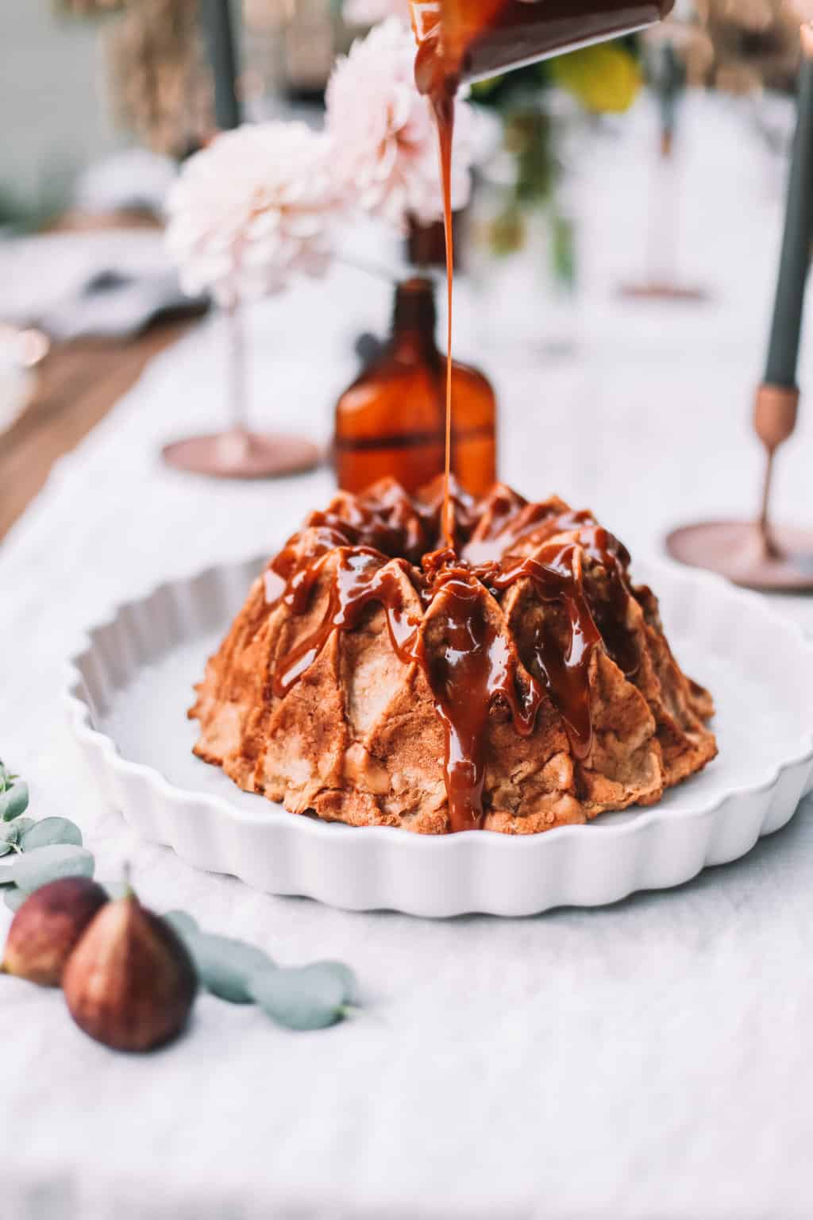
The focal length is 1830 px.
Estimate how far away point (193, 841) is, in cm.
71.8
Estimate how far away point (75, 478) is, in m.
1.25
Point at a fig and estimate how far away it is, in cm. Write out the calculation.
Location: (129, 978)
Opposite edges: (121, 898), (138, 1051)
Size in pixels = √((138 − 121)² + (1051 − 898)²) = 154 px
Physical size ≈ 5.3 cm
Distance = focal length × physical size ÷ size in pixels = 1830 × 5.3 ÷ 154 = 63.0 cm
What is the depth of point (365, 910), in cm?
71.1
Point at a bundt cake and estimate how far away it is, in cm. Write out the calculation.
Location: (452, 671)
Opposite edges: (207, 664), (708, 696)
Size in pixels = √((708 − 207)² + (696 − 664)²) = 502 px
Physical size ≈ 20.7 cm
Distance = focal length × physical size ÷ size in pixels = 1830 × 20.7 ÷ 502 = 75.5 cm
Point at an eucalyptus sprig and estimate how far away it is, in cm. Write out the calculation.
Location: (268, 980)
Opposite edges: (163, 916), (353, 1012)
Size in pixels = √((353 − 163)² + (1012 − 916)²) = 213 px
Physical size ≈ 7.7 cm
Distance = focal length × physical size ÷ size in pixels = 1830 × 7.7 ÷ 213 = 66.2 cm
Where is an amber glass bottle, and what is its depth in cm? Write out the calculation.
Location: (414, 409)
Opposite edges: (414, 489), (417, 277)
Size in pixels = √((417 − 414)² + (489 − 277)²) = 212 px
Physical size ≈ 11.5 cm
Distance = focal length × physical size ÷ size in pixels = 1830 × 11.5 ÷ 212 = 99.3 cm
